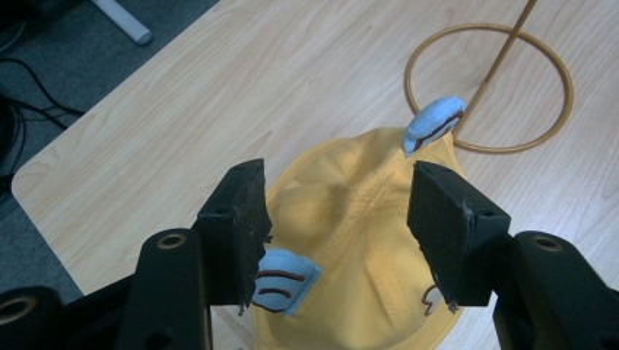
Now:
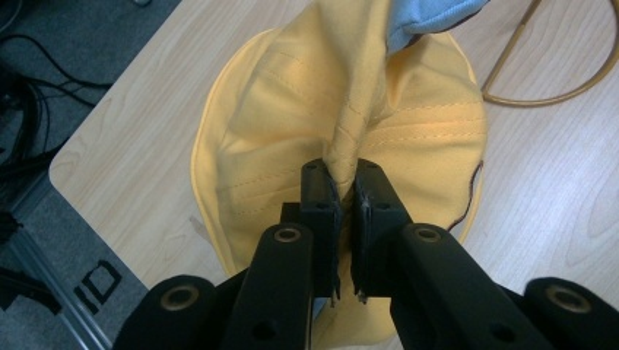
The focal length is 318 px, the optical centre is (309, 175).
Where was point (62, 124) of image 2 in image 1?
[36, 148]
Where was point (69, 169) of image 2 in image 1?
[35, 180]
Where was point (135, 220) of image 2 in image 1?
[96, 237]
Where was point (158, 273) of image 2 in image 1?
hidden
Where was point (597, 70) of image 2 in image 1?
[550, 126]
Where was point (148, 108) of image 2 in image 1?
[130, 127]
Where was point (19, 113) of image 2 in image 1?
out of view
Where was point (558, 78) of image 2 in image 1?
[517, 130]
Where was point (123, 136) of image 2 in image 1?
[100, 151]
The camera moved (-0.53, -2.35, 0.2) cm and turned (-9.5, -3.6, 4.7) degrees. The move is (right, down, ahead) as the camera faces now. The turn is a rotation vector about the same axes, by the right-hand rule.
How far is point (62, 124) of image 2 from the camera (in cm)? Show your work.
In image 1: (36, 148)
Lens distortion: small
With the camera's turn undone = (36, 148) rotated by (9.5, 3.6, -4.7) degrees = (60, 118)
Shift in y = 118 - 124 = -6 px, too small to triangulate
Depth by eye ~ 116.8 cm
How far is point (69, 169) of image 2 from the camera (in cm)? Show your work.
In image 1: (35, 180)
Lens distortion: small
With the camera's turn undone = (35, 180) rotated by (9.5, 3.6, -4.7) degrees = (66, 149)
Shift in y = 149 - 169 = -20 px
Pixels from centre = 149 - 175 = -26 px
Depth = (focal length * move down - pixels from centre * move ahead) / shift = (318 * (-2.35) - (-26) * 0.2) / (-20) = (-747.3 - (-5.2)) / (-20) = -742.1 / (-20) = 37.1 cm
